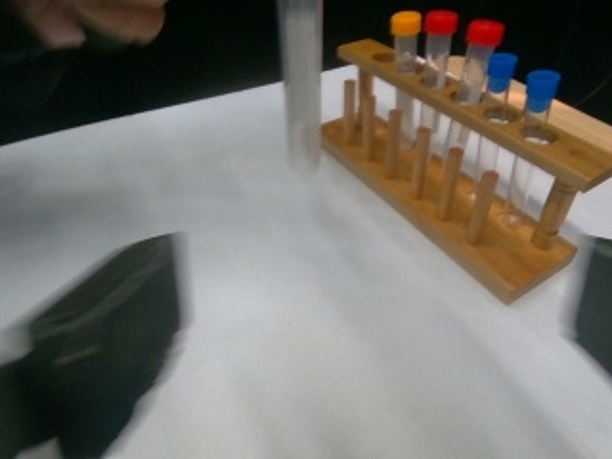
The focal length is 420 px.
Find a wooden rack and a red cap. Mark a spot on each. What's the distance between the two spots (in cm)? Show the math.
Wooden rack: at (513, 255), depth ≈ 27.6 cm
Red cap: at (484, 31), depth ≈ 26.0 cm
Gap in the image plane ≈ 14.4 cm
Depth gap = 27.6 - 26.0 = 1.6 cm
Distance = √(gap in the image plane² + depth gap²) = √(14.4² + 1.6²) = 14.5 cm
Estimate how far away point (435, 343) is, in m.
0.245
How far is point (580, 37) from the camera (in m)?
1.284
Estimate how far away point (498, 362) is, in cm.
23.5
